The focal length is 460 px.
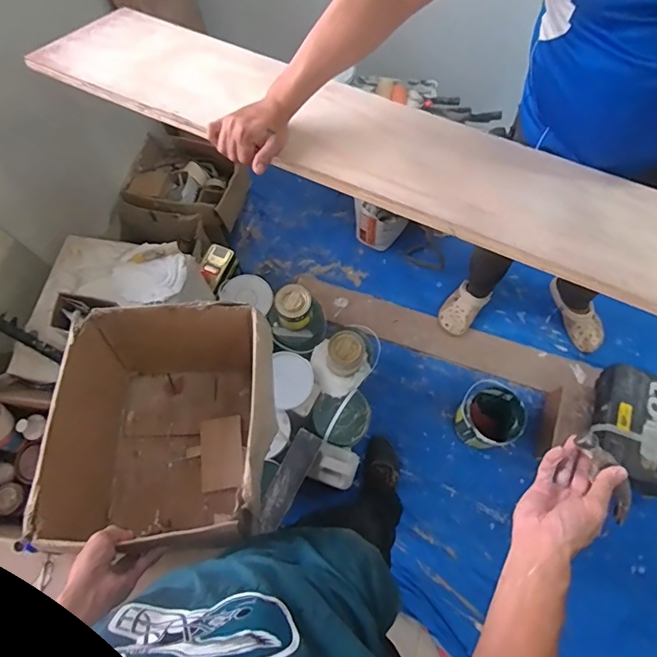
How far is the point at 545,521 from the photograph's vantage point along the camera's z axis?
49.3 centimetres

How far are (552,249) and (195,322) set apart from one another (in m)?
0.599

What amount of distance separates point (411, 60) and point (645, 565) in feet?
6.250

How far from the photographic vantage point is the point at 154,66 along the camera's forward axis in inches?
34.35

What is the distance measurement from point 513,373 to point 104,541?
141.2 centimetres

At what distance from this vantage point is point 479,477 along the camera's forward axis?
147.8cm

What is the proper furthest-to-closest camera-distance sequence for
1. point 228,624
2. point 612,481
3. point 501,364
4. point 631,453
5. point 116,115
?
point 501,364, point 116,115, point 631,453, point 612,481, point 228,624

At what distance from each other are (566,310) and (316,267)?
3.003 feet

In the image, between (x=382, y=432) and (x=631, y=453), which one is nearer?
(x=631, y=453)

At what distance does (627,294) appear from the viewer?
652mm

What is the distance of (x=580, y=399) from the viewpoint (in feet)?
4.547

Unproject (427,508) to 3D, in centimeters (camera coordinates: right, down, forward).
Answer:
(32.4, 59.1, 150.0)

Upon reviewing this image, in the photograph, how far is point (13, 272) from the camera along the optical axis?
1205 millimetres

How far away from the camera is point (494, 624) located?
1.484 feet

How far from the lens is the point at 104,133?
4.612 ft

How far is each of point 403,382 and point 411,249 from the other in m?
0.504

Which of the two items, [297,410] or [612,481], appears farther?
[297,410]

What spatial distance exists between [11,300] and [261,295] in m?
0.695

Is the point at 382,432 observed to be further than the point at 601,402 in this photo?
Yes

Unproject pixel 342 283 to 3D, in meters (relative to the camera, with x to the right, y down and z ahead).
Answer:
(0.054, -0.172, 1.747)

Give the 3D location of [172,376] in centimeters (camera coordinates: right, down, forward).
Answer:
(-33.2, 10.2, 96.8)

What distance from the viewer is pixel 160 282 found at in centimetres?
114.9

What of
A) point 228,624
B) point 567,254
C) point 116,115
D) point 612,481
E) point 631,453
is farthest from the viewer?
point 116,115
